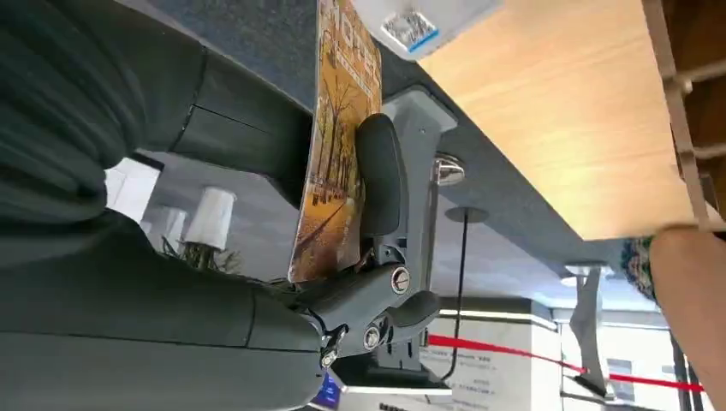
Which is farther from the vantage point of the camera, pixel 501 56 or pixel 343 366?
pixel 343 366

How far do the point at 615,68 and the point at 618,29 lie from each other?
0.107 feet

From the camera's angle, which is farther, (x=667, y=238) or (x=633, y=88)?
(x=667, y=238)

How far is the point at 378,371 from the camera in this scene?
3.487 feet

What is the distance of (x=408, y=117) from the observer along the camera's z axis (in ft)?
4.779

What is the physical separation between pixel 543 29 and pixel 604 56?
0.150 ft

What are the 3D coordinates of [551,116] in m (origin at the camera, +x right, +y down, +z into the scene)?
(0.143, -0.070, 0.281)

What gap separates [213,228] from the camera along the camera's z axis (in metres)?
2.733

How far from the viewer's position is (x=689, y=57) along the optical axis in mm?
91

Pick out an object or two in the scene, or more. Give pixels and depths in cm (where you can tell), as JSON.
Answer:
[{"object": "card", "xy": [334, 145]}, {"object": "white sensor", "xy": [419, 20], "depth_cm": 18.0}]

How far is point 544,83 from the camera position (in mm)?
250

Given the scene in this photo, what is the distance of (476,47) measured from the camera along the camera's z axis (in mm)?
228

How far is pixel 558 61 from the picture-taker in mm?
229

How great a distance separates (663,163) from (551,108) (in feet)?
0.438

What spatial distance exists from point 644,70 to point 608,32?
0.045 m

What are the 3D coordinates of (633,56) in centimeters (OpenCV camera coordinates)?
(16.0, -9.0, 21.7)

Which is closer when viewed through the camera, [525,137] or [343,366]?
[525,137]

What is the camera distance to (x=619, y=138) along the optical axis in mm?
294
